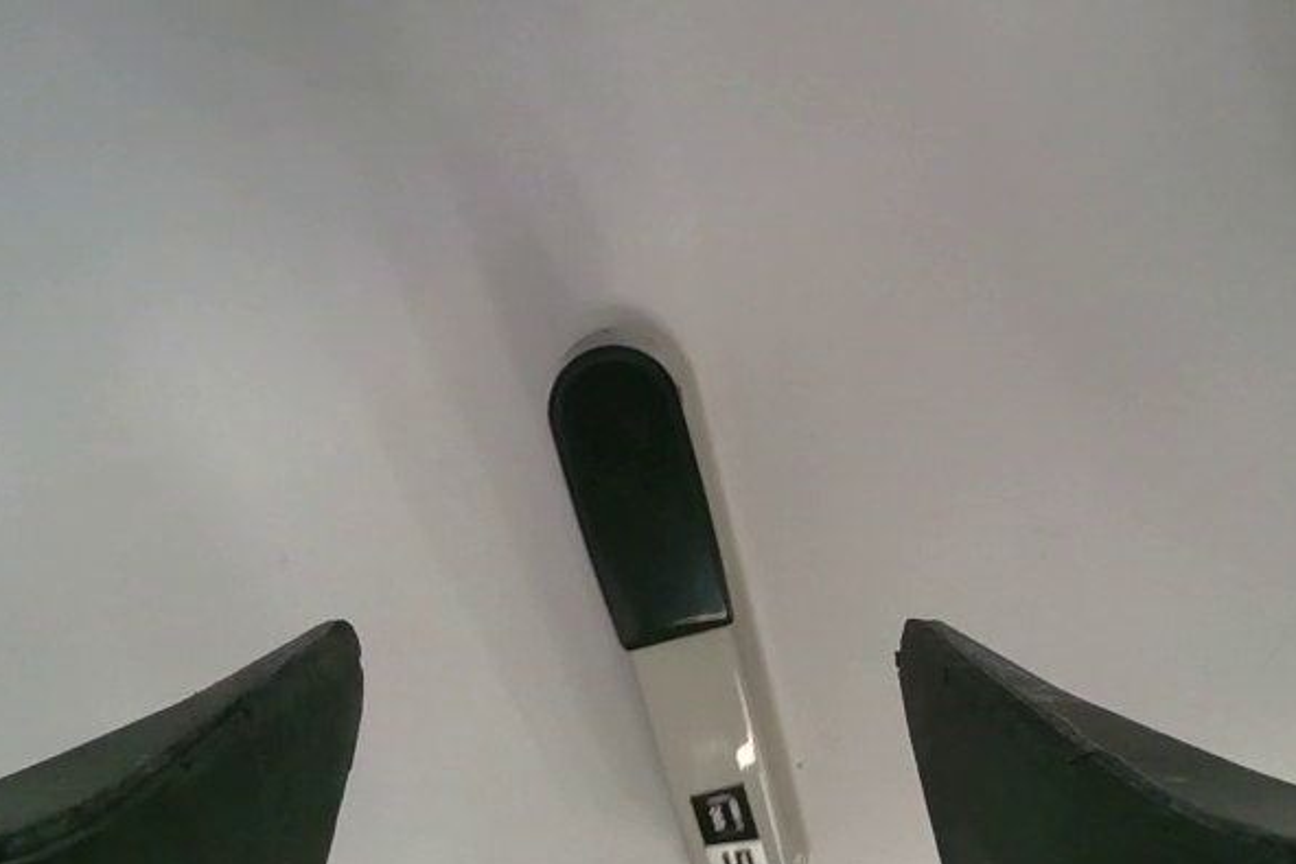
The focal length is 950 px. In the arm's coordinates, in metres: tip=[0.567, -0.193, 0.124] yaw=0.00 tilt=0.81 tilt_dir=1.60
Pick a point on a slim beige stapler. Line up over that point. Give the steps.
Slim beige stapler: pixel (697, 711)
Spot straight below the gripper: (639, 595)
Gap right in the image ≈ 0.013 m
Gap up in the image ≈ -0.027 m
Image right, in the arm's axes = (cos(yaw), sin(yaw)) = (cos(0.00), sin(0.00)) = (1.000, 0.000)
Image up, in the arm's axes = (-sin(yaw), cos(yaw)) = (0.000, 1.000)
Move = gap right × image right + gap up × image up = 0.013 × (1.000, 0.000) + (-0.027) × (0.000, 1.000) = (0.013, -0.027) m
Target = tip + move = (0.567, -0.193) + (0.013, -0.027) = (0.580, -0.220) m
Distance to move = √(0.013² + (-0.027)²) = 0.030 m
Already lined up (within 0.02 m)? 0.030 ≥ 0.02, so no
